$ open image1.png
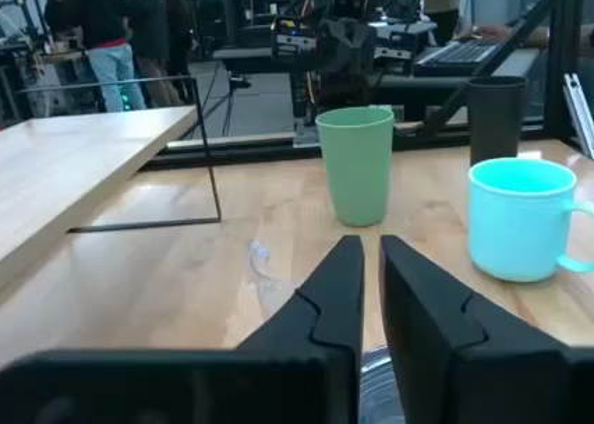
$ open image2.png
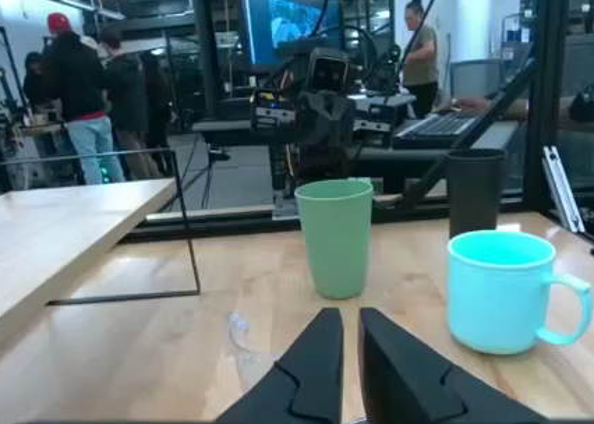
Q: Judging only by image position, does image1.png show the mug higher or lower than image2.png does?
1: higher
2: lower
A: 1: higher
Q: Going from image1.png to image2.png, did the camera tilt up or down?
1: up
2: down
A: 1: up
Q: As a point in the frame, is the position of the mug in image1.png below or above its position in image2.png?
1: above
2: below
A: 1: above
